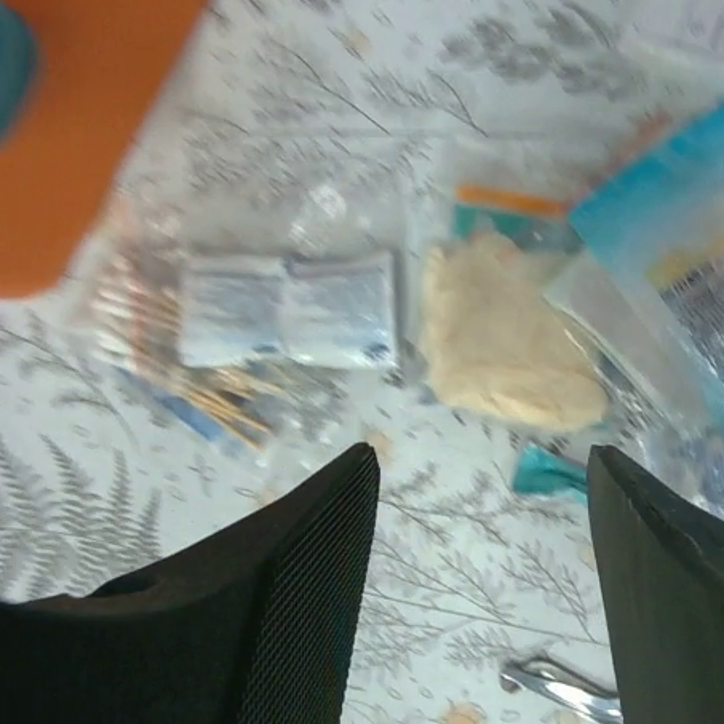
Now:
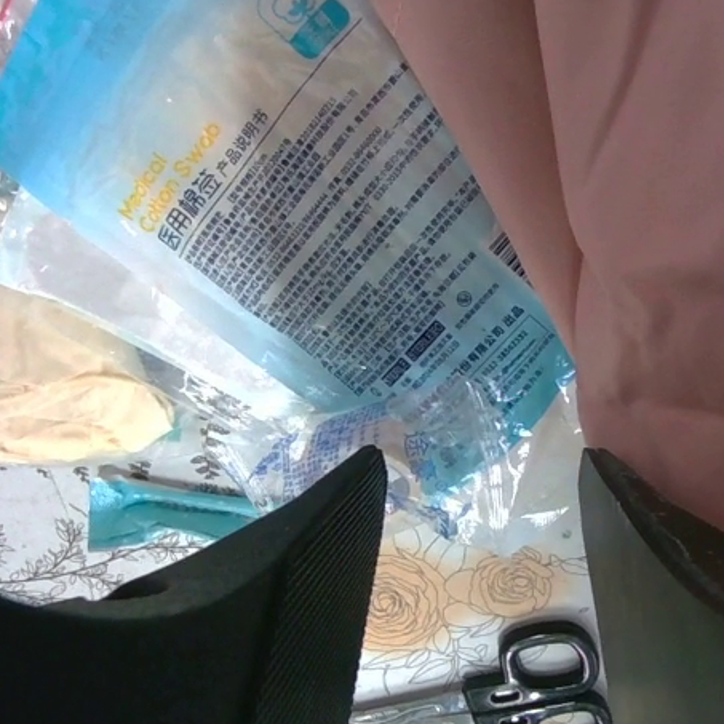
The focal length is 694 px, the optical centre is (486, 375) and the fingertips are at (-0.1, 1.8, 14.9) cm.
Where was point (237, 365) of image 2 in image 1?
[672, 385]
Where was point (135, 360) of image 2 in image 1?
[600, 367]
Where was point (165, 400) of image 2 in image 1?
[607, 398]
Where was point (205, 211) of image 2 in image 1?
[700, 285]
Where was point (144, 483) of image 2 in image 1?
[557, 457]
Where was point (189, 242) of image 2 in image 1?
[682, 301]
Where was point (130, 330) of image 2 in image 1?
[614, 346]
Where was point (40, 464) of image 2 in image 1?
[504, 421]
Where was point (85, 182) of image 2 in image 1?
[629, 254]
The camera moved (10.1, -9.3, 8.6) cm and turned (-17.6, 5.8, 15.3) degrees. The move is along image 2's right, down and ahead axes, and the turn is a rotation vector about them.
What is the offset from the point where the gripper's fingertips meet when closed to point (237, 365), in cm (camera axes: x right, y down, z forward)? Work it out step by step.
Same point in image 1: (672, 385)
Lens distortion: small
Corrected for the turn = (672, 385) rotated by (17.6, -5.8, -15.3) degrees = (573, 128)
Shift in x = 573 − 237 = 336 px
Pixels from centre = 573 − 486 = 87 px
Depth = (focal length × move right − pixels from centre × move ahead) / shift = (694 × 10.1 − 87 × 8.6) / 336 = (7009.4 − 748.2) / 336 = 6261.2 / 336 = 18.6 cm
Right of the camera = (x − centre x) × depth / focal length = (237 − 486) × 18.6 / 694 = -6.7 cm
Down from the camera = (y − centre y) × depth / focal length = (365 − 375) × 18.6 / 694 = -0.3 cm
From the fingertips = (right, down, depth) − fingertips = (-6.7, -0.3, 18.6) − (-0.1, 1.8, 14.9) = (-6.6, -2.1, 3.7) cm
Would closing now pinch that exact spot? no
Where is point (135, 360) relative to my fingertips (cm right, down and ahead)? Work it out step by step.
Same point in image 1: (600, 367)
Lens distortion: small
Corrected for the turn = (600, 367) rotated by (17.6, -5.8, -15.3) degrees = (498, 127)
Shift in x = 498 − 135 = 363 px
Pixels from centre = 498 − 486 = 12 px
Depth = (focal length × move right − pixels from centre × move ahead) / shift = (694 × 10.1 − 12 × 8.6) / 363 = (7009.4 − 103.2) / 363 = 6906.2 / 363 = 19.0 cm
Right of the camera = (x − centre x) × depth / focal length = (135 − 486) × 19.0 / 694 = -9.6 cm
Down from the camera = (y − centre y) × depth / focal length = (360 − 375) × 19.0 / 694 = -0.4 cm
From the fingertips = (right, down, depth) − fingertips = (-9.6, -0.4, 19.0) − (-0.1, 1.8, 14.9) = (-9.5, -2.2, 4.1) cm
Would closing now pinch that exact spot? no
